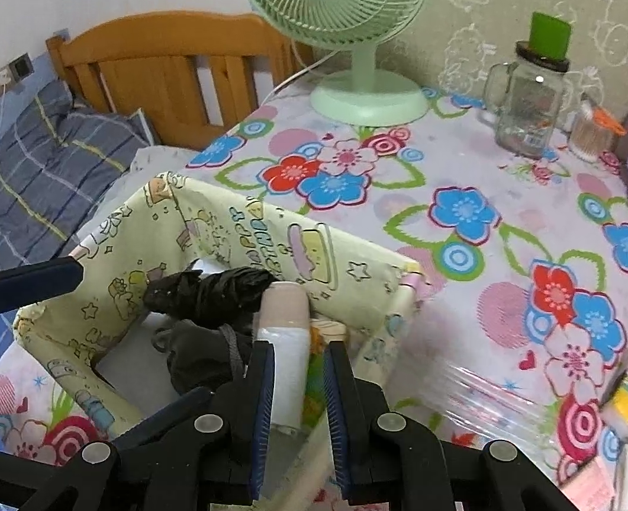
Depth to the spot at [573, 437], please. It's roughly 19.4 cm from the lens.
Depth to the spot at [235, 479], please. It's roughly 6.4 cm from the lens.
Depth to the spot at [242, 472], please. It's roughly 6.6 cm from the lens.
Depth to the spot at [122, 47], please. It's roughly 73.3 cm from the lens.
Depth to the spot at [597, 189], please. It's roughly 36.8 cm from the lens.
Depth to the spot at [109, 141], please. It's roughly 78.6 cm from the lens.
